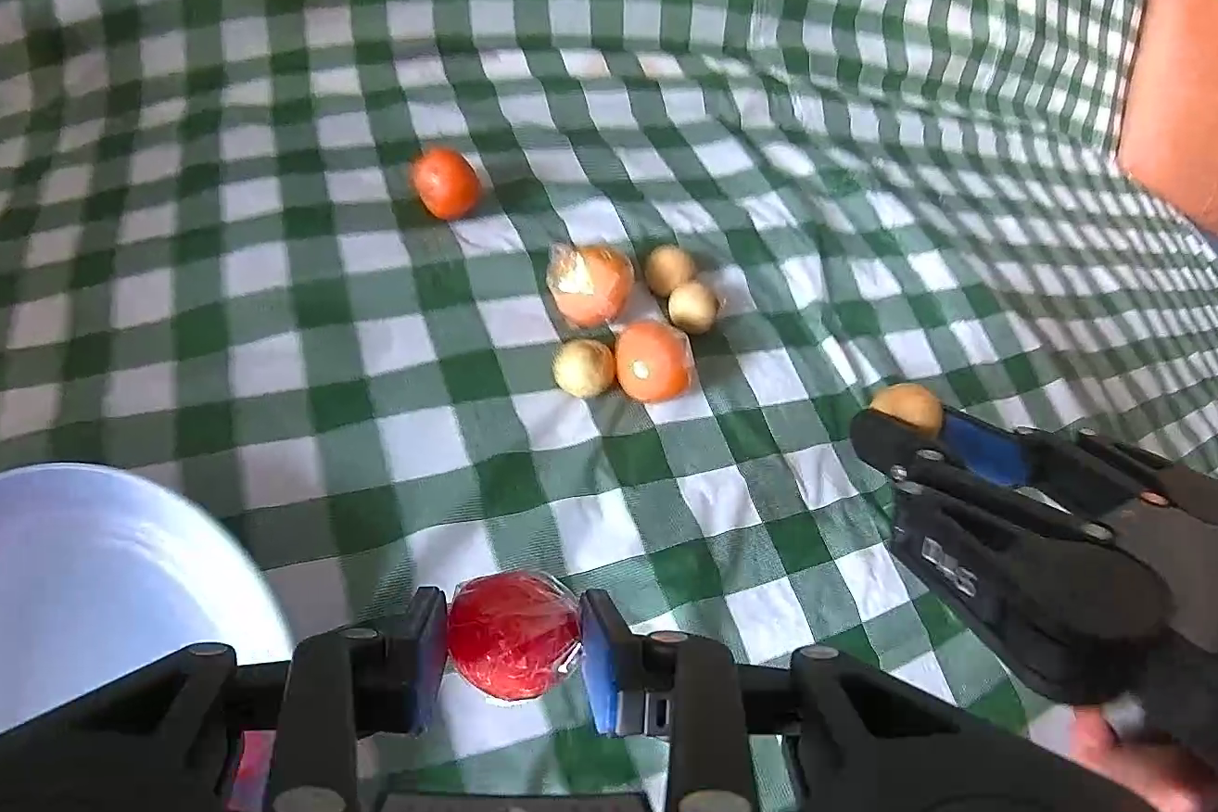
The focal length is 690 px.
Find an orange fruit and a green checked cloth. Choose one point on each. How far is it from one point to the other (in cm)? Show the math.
Orange fruit: at (445, 181), depth: about 33.1 cm
Green checked cloth: at (162, 64), depth: about 38.5 cm
Gap in the image plane: about 24.9 cm
Depth gap = 38.5 - 33.1 = 5.4 cm
Straight-line distance = sqrt(gap in the image plane^2 + depth gap^2) = sqrt(24.9^2 + 5.4^2) = 25.5 cm
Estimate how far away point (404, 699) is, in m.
0.098
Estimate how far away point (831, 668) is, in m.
0.090
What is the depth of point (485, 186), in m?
0.369
